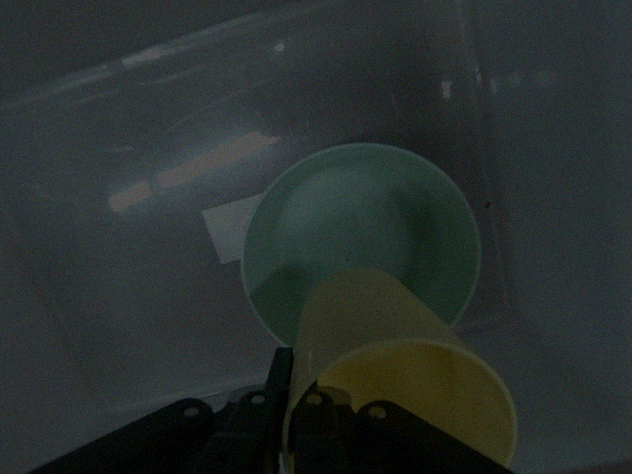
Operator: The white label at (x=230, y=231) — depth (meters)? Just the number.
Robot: 0.236
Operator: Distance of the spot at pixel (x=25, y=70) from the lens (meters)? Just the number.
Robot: 0.198
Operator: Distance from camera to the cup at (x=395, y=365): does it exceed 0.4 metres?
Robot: no
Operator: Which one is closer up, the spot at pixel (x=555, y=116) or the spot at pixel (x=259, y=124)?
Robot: spot at pixel (x=555, y=116)
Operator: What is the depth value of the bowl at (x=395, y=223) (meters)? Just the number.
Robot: 0.230
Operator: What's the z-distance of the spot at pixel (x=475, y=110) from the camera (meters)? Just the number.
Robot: 0.214
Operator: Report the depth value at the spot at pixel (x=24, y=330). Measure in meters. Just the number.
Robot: 0.236
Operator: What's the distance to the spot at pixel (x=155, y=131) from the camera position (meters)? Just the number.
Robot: 0.219
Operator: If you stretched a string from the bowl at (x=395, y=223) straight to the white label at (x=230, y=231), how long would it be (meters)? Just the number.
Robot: 0.101
